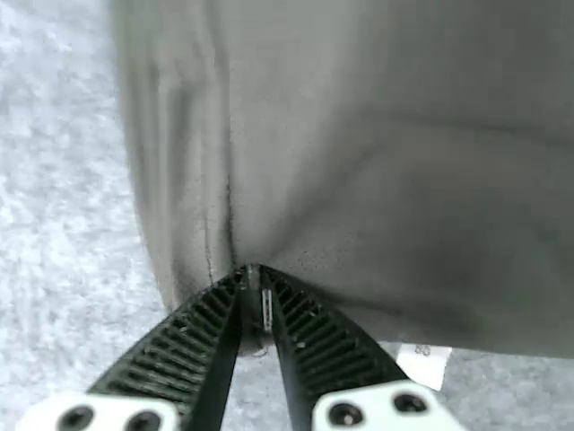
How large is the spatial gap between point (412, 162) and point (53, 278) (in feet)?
0.358

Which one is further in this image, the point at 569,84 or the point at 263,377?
the point at 263,377

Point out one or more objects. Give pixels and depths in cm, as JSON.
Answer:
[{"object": "small white tag", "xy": [421, 356], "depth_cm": 12.6}]

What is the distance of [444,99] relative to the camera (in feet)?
0.331

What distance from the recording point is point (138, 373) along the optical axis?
0.083 metres

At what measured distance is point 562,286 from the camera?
0.113 metres

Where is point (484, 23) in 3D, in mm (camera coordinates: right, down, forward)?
(48, -43, 95)

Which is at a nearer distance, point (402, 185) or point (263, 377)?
point (402, 185)

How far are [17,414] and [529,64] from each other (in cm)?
18.8

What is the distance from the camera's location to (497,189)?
107 millimetres

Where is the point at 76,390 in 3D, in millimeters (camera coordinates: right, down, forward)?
(-66, 60, 136)

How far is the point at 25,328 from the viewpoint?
0.130m

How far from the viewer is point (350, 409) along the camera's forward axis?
73 millimetres

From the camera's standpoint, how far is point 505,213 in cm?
10.9

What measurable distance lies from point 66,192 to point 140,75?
0.040 meters

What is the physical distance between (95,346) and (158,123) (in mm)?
75

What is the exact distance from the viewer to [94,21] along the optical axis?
0.102 m
